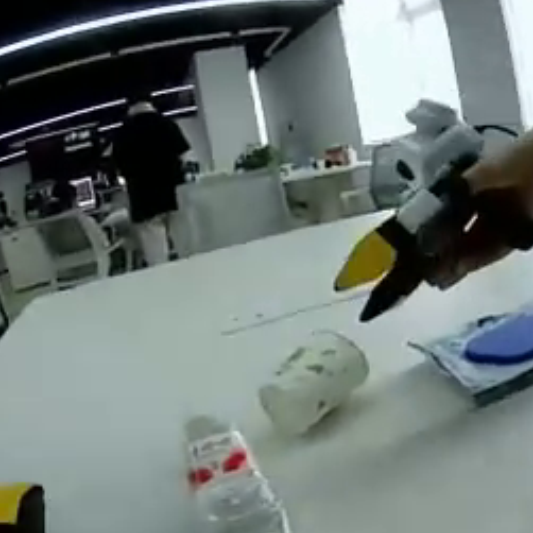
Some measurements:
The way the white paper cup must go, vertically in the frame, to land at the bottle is down.
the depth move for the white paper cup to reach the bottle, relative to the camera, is closer
